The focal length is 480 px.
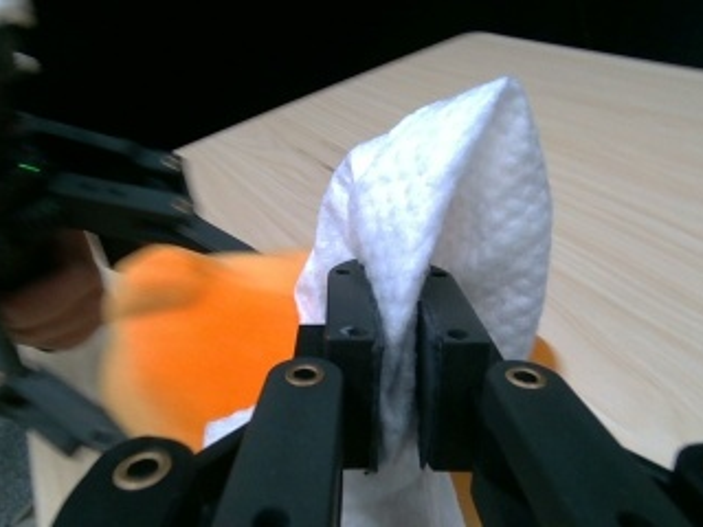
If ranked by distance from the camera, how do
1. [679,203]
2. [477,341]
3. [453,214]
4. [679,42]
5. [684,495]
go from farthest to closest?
[679,42], [679,203], [453,214], [477,341], [684,495]

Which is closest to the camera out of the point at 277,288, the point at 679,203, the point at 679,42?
the point at 277,288

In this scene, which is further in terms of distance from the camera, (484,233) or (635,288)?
(635,288)

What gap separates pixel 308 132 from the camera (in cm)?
47.4

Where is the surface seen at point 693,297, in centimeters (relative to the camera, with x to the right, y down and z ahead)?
(17.5, 1.7, 24.9)

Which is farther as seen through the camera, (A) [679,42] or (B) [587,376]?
(A) [679,42]

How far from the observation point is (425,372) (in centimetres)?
8.1

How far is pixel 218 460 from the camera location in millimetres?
62

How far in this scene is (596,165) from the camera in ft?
1.161

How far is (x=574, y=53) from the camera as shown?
52.9 centimetres

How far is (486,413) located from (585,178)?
1.061ft

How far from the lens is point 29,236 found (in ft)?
0.520

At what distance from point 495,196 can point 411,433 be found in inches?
1.98

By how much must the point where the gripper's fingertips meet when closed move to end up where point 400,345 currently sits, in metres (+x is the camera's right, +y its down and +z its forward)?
(0.003, 0.006, -0.026)

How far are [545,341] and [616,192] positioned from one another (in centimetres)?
14.7

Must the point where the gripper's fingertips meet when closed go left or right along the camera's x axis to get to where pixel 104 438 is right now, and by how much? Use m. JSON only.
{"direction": "left", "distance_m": 0.063}

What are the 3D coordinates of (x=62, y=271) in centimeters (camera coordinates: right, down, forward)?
(-11.3, 0.3, 18.1)

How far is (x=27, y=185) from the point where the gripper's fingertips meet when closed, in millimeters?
126

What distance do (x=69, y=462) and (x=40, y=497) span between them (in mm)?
18

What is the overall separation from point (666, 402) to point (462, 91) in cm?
37.5

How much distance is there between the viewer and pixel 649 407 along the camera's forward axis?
20.7 centimetres

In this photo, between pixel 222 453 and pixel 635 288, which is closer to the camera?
pixel 222 453

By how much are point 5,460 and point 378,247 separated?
130.0cm

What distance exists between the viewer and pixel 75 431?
0.383 ft

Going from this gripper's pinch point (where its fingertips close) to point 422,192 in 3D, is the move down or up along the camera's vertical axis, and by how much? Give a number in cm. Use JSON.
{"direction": "up", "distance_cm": 2.1}

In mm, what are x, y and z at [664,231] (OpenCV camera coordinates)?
(187, -19, 290)

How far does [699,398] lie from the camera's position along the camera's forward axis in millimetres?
207
